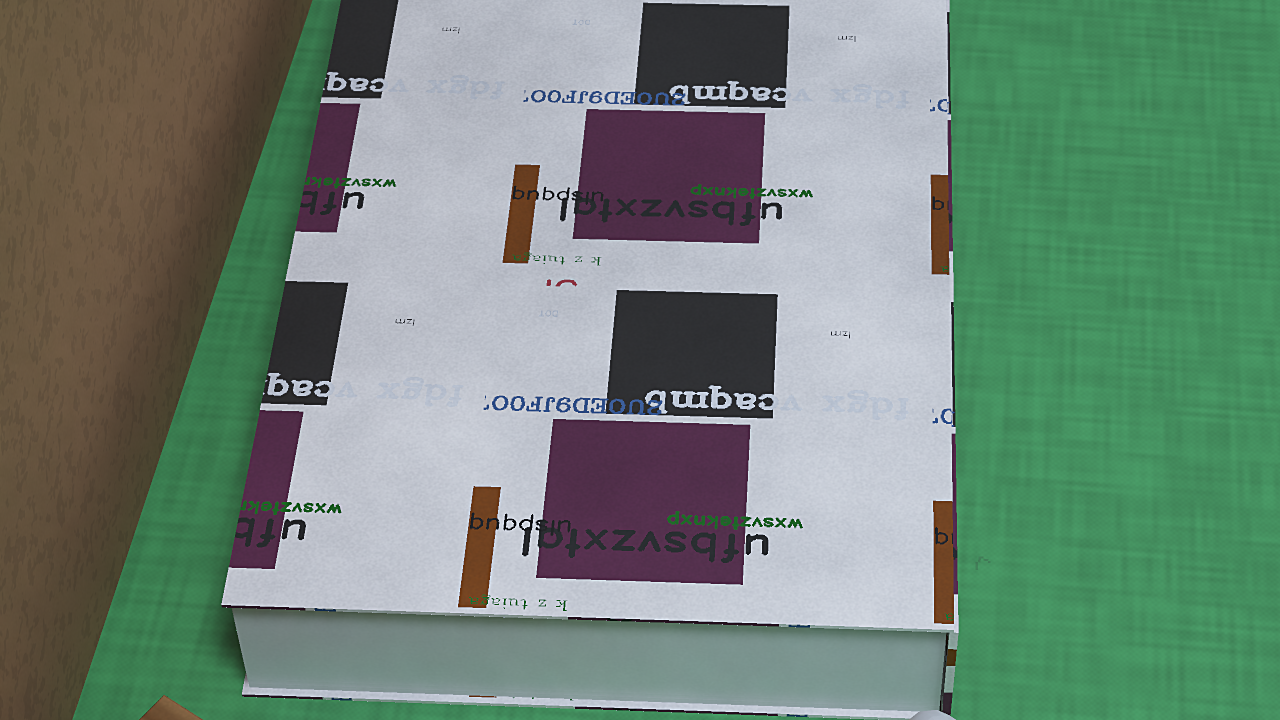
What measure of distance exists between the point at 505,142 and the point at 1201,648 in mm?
218

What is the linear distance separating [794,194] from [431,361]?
104mm

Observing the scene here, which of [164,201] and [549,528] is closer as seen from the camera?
[549,528]

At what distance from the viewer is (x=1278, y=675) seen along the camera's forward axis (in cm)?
66.2

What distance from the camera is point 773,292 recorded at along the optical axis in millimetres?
697

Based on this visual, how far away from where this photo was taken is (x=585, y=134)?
73.6 centimetres

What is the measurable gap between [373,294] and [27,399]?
0.114 m

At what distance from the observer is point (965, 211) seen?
76.4 cm

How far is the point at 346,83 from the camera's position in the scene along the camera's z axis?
75.1 cm

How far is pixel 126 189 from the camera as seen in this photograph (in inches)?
26.24

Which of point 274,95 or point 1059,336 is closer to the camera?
point 1059,336

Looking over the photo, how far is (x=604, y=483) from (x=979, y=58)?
0.694 ft

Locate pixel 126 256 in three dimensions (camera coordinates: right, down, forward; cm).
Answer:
(-12.1, -2.4, 67.1)

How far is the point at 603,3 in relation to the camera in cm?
77.0

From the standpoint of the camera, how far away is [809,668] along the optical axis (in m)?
0.646

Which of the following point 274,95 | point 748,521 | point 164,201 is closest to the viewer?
point 748,521

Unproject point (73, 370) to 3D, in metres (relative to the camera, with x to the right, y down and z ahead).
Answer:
(-0.127, 0.002, 0.640)

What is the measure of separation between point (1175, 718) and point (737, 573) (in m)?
0.108

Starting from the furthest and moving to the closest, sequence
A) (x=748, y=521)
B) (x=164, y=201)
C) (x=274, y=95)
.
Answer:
(x=274, y=95) → (x=164, y=201) → (x=748, y=521)

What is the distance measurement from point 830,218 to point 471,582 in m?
0.141

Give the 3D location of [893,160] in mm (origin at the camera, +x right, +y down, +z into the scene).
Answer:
(65, -51, 727)

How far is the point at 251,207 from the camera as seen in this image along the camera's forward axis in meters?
0.772

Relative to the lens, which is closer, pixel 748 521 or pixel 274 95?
pixel 748 521
